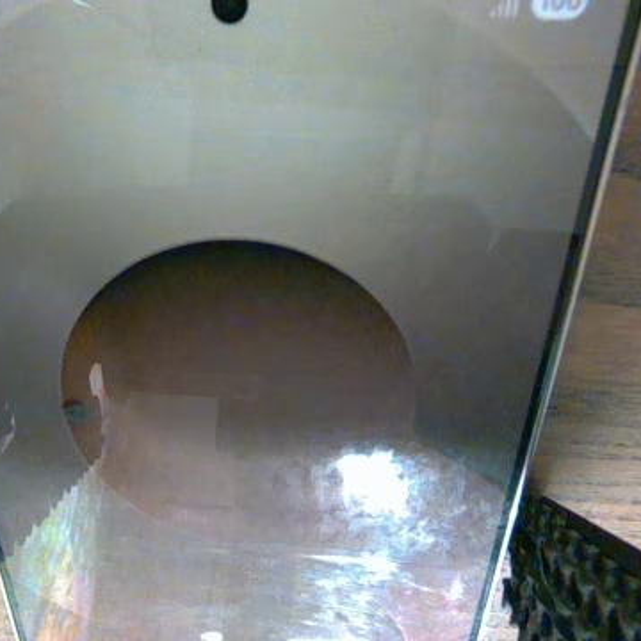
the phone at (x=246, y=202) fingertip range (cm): 5.6
